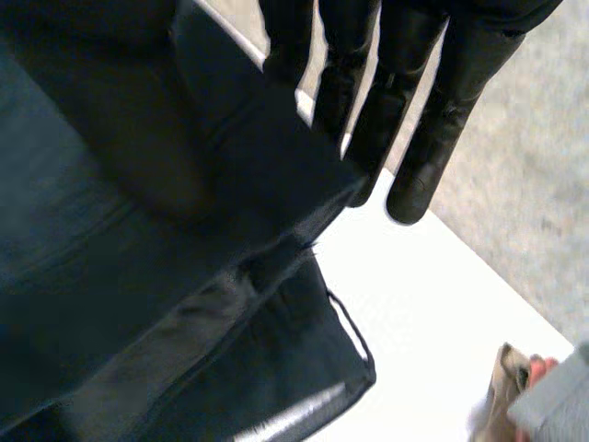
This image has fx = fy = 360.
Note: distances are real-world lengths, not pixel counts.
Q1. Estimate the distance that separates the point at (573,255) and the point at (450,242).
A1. Just about 17.2 centimeters.

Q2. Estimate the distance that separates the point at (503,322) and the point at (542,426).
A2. Just about 26.8 centimeters.

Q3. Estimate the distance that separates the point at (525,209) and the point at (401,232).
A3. Just about 22.0 centimeters.

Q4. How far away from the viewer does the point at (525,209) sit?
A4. Somewhere near 54.7 centimeters.

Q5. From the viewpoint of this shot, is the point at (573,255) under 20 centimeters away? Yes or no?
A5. no

